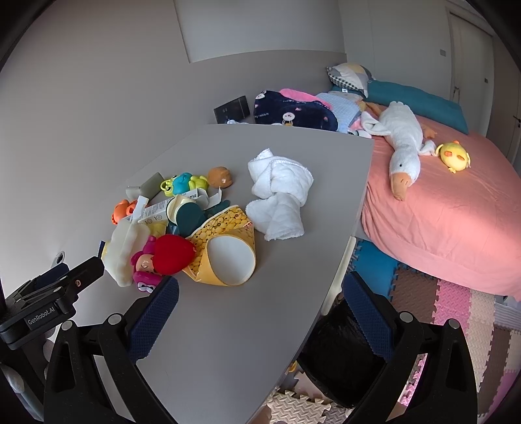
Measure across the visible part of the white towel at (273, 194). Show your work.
Actual size ≈ 6.6 cm
Endpoints: (252, 193), (307, 197)
Apparent size = sqrt((307 - 252)^2 + (197 - 193)^2) = 55 px
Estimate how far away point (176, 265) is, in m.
0.179
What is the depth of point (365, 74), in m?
1.311
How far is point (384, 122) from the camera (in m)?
0.811
